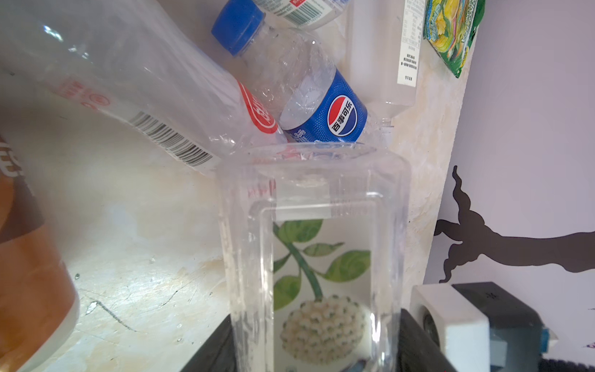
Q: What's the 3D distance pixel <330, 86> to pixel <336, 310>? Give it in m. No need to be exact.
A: roughly 0.14 metres
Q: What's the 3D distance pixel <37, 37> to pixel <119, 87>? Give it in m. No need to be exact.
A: roughly 0.02 metres
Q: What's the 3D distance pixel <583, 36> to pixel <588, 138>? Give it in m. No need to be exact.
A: roughly 0.16 metres
